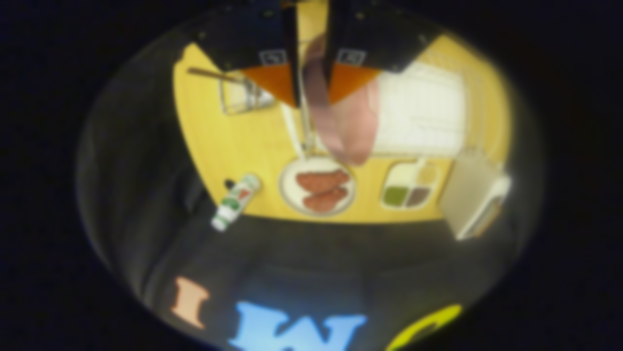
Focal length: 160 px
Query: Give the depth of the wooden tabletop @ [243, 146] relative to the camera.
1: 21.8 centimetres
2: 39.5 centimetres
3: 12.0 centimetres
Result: 2
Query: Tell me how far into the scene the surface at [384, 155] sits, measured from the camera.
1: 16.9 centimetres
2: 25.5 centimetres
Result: 2
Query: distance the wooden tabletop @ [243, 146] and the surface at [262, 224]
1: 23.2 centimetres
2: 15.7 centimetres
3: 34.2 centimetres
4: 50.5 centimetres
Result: 3
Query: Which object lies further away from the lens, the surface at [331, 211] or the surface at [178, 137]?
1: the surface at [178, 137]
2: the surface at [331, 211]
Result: 1
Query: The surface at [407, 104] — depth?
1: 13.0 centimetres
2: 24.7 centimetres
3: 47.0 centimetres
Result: 2
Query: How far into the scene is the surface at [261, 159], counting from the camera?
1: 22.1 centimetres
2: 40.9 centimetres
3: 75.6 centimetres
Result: 2
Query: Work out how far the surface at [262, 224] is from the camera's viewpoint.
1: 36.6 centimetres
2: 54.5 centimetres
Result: 2
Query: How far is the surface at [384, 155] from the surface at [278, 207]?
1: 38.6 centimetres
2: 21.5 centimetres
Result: 1
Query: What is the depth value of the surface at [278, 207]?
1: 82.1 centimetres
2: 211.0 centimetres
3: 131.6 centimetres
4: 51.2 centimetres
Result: 4
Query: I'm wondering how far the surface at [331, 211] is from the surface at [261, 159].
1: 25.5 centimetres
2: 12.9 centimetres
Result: 1
